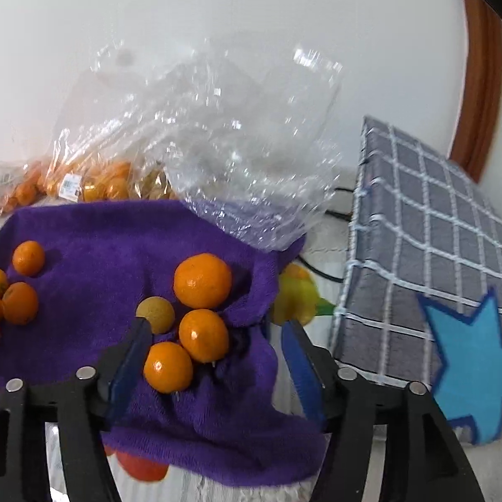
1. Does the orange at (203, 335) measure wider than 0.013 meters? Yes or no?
yes
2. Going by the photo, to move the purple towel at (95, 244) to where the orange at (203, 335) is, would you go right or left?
right
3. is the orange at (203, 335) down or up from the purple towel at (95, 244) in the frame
down
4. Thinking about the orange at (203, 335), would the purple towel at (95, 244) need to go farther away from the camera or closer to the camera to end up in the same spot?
closer
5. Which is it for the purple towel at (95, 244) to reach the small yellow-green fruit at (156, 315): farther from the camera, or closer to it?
closer
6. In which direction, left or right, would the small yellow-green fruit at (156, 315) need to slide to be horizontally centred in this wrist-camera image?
right
